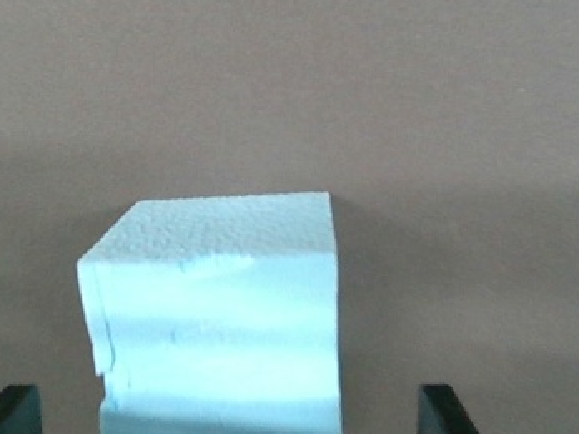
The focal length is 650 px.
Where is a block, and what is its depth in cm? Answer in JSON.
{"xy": [208, 293], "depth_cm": 13.6}
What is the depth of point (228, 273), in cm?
13.5
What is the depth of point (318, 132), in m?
0.19
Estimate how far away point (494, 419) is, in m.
0.21
